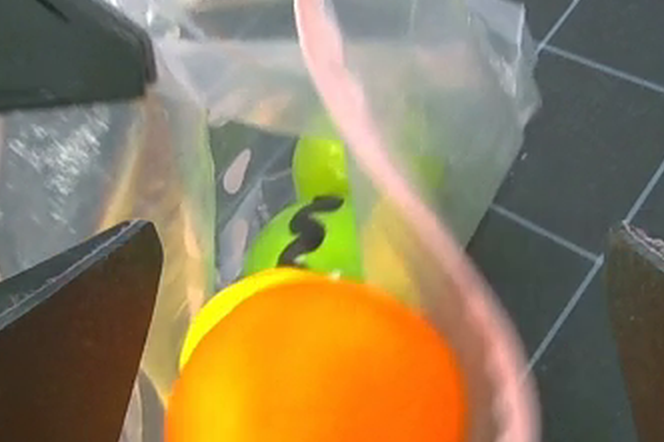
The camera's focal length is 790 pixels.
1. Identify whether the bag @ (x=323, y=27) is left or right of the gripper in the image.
left
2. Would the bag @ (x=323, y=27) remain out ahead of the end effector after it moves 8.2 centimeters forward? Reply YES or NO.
NO.
